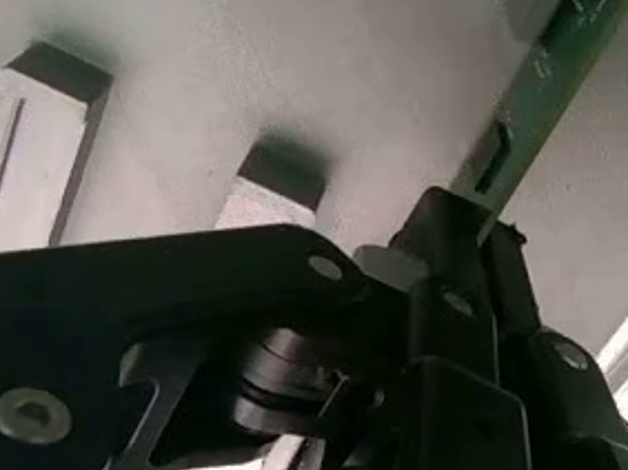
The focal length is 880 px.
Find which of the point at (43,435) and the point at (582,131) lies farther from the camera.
point at (582,131)
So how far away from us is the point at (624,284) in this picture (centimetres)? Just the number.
18.4
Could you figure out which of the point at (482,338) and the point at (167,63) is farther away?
point at (167,63)
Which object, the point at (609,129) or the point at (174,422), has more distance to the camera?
point at (609,129)
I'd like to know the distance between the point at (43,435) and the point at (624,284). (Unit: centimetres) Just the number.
14.1
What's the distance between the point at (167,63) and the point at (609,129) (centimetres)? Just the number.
8.6
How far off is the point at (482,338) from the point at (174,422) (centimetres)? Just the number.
4.2
